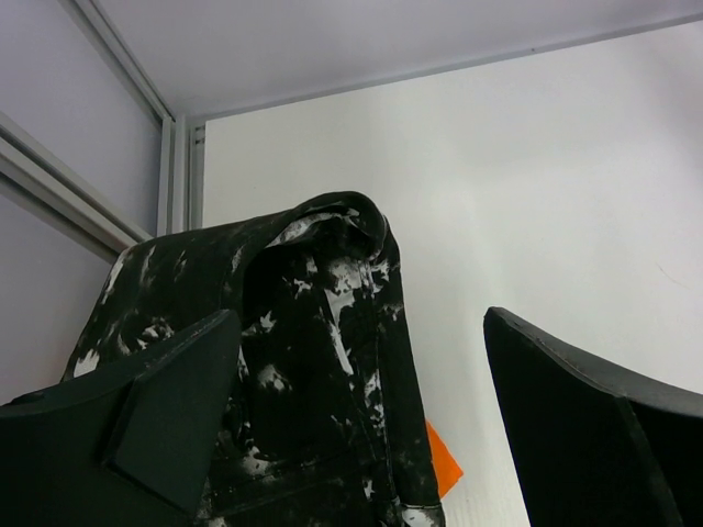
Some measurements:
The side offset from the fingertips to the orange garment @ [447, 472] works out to 7.3 centimeters to the right.
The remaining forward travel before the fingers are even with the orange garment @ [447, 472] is 1.4 centimeters.
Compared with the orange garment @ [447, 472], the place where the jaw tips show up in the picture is higher.
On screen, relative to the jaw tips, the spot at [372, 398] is lower.
